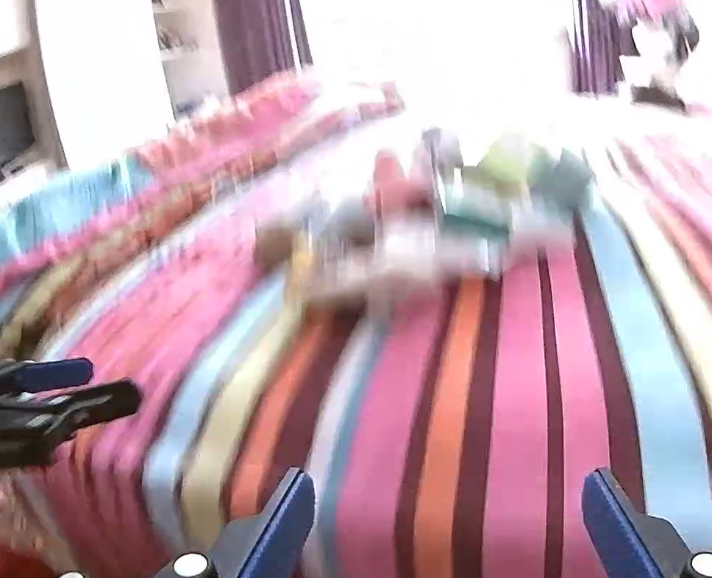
Q1. Where in the image do you see a striped bed cover, and how far from the camera (in metres)? Not visible? Then just say "NOT_FOUND".
A1. (516, 392), 0.204 metres

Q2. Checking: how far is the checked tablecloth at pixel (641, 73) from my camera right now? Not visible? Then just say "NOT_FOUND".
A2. NOT_FOUND

